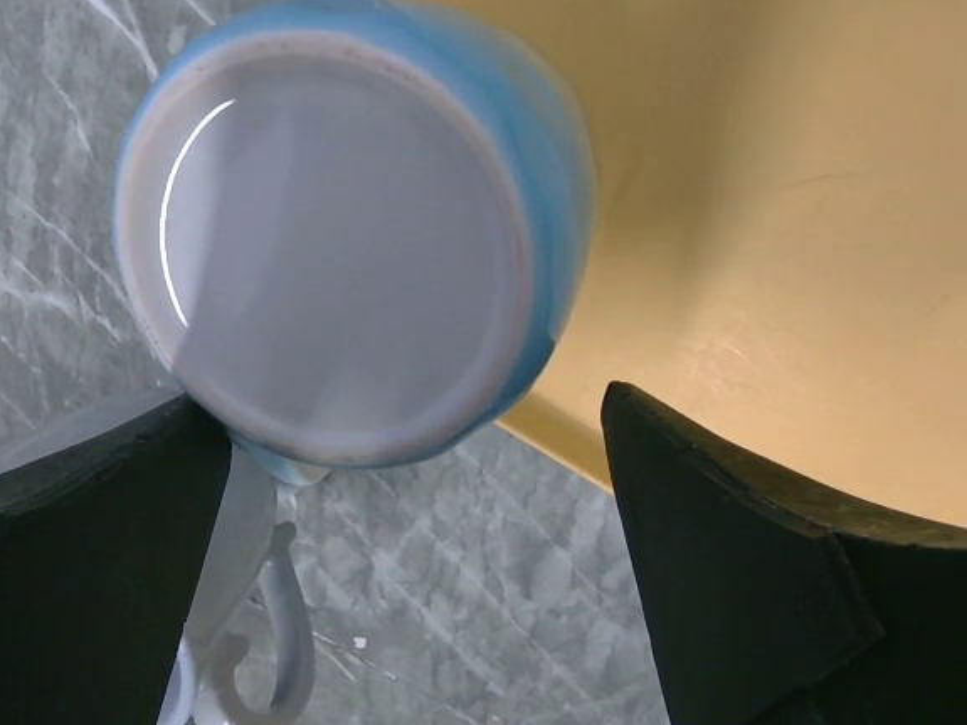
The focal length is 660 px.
- Is the Euclidean distance from the gripper fingertips to the yellow tray at x=767, y=69 greater than 10 inches?
a) No
b) Yes
- a
- Look at the yellow tray at x=767, y=69. Is the mug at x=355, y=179 farther from the camera than that, or closer?
a) closer
b) farther
- a
- The mug is the goal: which vertical direction on screen gets the yellow tray at x=767, y=69 there?
a) down
b) up
- a
- Left or right: which way does the yellow tray at x=767, y=69 travel to reach the mug in this shot?
a) right
b) left
- b
